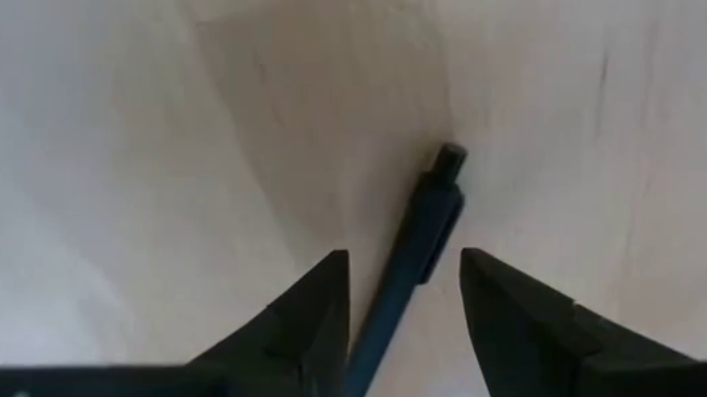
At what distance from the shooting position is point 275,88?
95 millimetres

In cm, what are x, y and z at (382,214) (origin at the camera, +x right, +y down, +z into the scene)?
(0.8, 0.4, 11.5)

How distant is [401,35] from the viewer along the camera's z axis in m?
0.091

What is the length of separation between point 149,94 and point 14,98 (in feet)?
0.090

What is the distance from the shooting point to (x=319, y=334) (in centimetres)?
6.8

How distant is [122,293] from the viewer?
12.2 centimetres

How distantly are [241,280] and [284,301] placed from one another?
0.051 metres

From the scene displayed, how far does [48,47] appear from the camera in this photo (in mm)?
87

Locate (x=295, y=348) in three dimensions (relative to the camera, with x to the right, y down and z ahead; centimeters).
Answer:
(-0.8, 2.1, 6.1)

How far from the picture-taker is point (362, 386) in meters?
0.147

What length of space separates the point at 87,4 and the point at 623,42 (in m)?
0.113

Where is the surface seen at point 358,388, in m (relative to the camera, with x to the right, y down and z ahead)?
(0.002, 0.064, 0.147)

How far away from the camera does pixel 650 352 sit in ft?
0.197

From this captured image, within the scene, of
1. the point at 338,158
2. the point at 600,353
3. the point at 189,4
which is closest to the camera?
the point at 600,353

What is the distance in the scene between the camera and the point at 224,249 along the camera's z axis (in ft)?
0.384

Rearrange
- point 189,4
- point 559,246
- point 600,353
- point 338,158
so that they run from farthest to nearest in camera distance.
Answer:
point 559,246 → point 338,158 → point 189,4 → point 600,353

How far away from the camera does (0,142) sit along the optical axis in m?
0.097

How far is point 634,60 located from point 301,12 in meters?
0.077

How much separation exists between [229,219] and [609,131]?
10.0cm

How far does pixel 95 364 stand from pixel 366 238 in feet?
0.310

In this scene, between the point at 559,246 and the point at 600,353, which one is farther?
the point at 559,246

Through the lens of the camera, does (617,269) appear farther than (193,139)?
Yes
